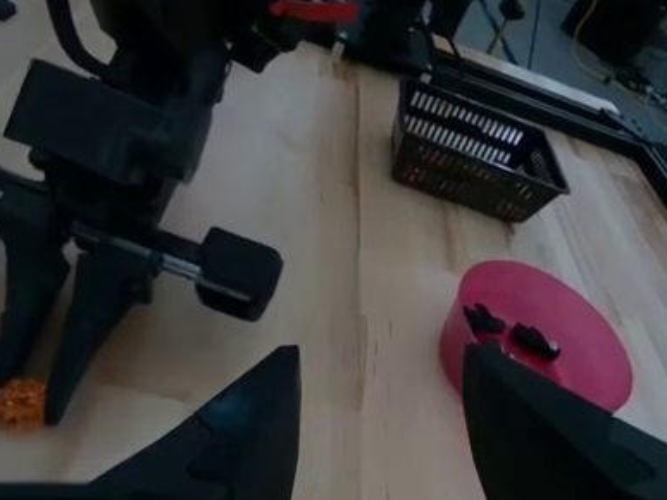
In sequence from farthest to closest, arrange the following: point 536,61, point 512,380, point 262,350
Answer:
point 536,61, point 262,350, point 512,380

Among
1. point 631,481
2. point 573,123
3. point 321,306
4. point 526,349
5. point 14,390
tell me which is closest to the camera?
point 631,481

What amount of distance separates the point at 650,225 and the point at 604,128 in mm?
184

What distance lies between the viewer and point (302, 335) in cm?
33.8

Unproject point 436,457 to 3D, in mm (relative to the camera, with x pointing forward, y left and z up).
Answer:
(308, -57, -115)

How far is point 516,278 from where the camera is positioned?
0.39 metres

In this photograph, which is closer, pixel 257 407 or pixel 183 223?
pixel 257 407

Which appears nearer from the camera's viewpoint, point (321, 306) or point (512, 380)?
point (512, 380)

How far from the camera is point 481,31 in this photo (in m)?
3.33

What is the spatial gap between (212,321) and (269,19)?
16.4 centimetres

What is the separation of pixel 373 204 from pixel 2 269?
27.0cm

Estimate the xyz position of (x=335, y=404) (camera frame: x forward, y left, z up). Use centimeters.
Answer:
(31.0, -0.1, -8.6)

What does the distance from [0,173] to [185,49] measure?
106mm

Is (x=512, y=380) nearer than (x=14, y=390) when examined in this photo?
Yes

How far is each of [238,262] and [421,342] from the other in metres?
0.15

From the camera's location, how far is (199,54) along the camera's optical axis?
0.26m

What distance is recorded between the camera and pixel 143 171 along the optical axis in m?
0.23

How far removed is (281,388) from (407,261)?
34.6 centimetres

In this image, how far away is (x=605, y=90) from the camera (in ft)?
11.58

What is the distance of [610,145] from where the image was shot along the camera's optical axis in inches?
28.96

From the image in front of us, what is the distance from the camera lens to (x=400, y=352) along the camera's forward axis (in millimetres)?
355

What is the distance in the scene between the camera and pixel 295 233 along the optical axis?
1.321ft

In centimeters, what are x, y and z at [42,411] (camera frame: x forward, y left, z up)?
(24.8, 13.1, -7.3)
